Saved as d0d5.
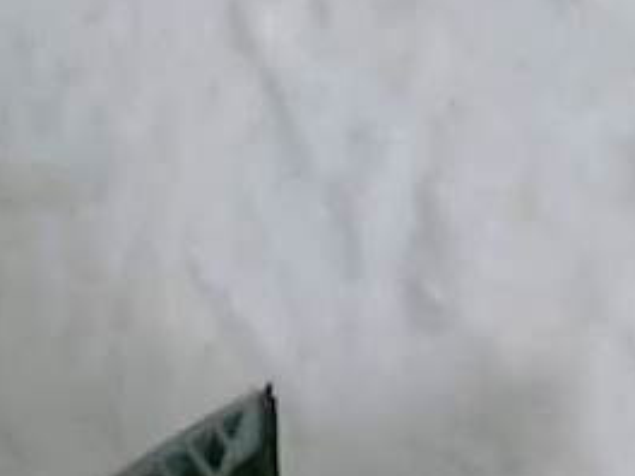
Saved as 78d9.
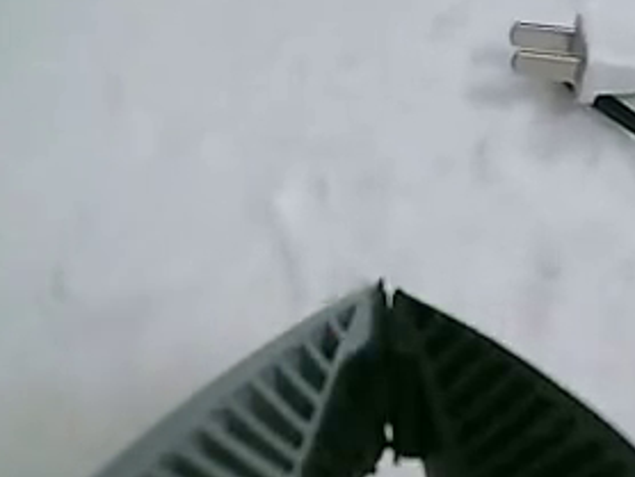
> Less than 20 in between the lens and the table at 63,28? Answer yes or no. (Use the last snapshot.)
Yes
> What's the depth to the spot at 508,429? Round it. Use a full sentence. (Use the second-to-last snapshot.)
Judging by eye, the spot at 508,429 is 6 in from the camera.
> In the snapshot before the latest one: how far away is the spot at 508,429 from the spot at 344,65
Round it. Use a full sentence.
The distance from the spot at 344,65 to the spot at 508,429 is 2 in.
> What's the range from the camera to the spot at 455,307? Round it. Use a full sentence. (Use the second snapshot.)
From the lens, the spot at 455,307 is about 8 in away.
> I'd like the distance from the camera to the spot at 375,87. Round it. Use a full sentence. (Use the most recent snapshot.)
Seen from the camera, the spot at 375,87 lies at a depth of 9 in.
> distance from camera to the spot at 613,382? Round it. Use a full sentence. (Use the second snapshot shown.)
The camera is separated from the spot at 613,382 by 8 in.
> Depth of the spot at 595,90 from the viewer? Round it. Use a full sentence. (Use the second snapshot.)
Along the camera's viewing axis, the spot at 595,90 is 8 in out.
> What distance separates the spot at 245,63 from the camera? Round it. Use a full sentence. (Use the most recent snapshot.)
Measured from the camera, the spot at 245,63 is 10 in away.
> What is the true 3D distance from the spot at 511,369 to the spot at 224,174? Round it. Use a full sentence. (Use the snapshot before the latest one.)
The estimated distance from the spot at 224,174 to the spot at 511,369 is 2 in.
